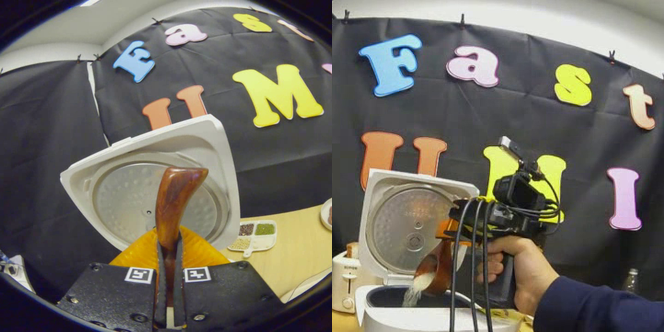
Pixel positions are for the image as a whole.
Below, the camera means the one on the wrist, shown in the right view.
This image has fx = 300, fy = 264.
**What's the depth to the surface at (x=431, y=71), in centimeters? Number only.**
112.3

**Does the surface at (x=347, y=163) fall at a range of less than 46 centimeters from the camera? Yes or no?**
no

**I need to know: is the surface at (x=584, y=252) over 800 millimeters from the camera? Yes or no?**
yes

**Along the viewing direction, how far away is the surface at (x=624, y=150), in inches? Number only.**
47.5

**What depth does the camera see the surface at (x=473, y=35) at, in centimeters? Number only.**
120.8

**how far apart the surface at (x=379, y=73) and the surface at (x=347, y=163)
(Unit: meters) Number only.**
0.448

